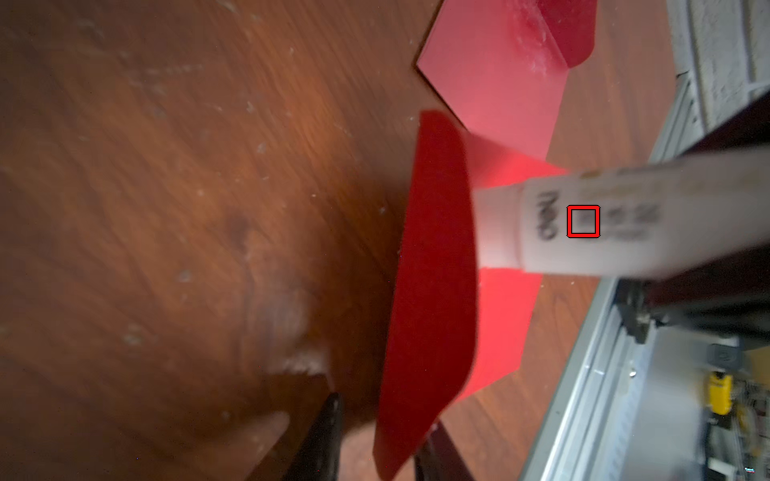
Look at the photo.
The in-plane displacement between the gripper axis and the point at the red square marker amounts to 4.5cm right and 6.6cm up.
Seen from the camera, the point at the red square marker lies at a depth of 5.9cm.
